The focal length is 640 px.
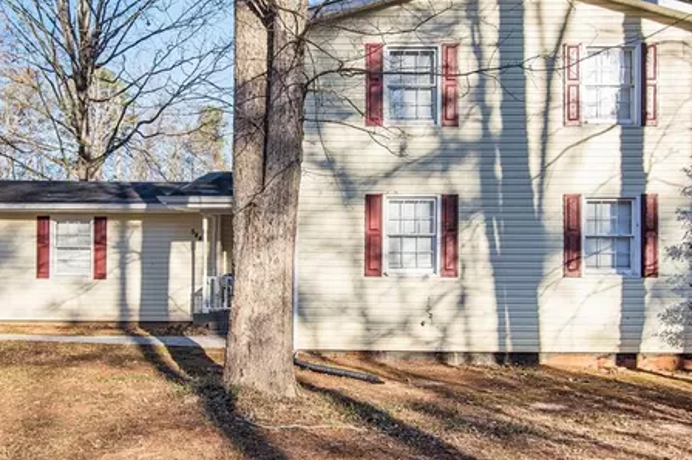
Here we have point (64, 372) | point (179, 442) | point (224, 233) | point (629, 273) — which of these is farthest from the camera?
point (224, 233)

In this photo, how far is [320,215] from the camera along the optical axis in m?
10.4

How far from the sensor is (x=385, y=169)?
10417 mm

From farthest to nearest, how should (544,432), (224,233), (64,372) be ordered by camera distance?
(224,233) → (64,372) → (544,432)

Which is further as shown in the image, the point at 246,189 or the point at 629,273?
the point at 629,273

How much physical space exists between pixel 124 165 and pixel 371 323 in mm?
24727

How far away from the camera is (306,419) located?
5.86 m

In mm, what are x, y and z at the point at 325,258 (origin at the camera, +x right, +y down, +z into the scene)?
(-342, 464, 10407)

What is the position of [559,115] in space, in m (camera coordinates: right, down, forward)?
(3.46, -1.86, 10.41)

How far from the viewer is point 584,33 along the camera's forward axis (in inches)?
412

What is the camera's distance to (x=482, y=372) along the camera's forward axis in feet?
32.1

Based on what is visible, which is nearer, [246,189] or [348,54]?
[246,189]

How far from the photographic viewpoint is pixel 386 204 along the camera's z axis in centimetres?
1045

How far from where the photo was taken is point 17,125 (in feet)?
69.7

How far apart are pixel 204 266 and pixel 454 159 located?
5.88m

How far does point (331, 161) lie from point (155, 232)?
4724mm

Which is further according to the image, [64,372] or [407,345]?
[407,345]

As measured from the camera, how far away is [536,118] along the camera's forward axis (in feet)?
34.3

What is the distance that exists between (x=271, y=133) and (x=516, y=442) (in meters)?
3.75

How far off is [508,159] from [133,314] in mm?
8022

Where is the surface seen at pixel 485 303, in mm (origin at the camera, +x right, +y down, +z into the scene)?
(2256, 1183, 10398)

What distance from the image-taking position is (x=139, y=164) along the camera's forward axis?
102 ft

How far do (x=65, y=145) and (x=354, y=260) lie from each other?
14600mm
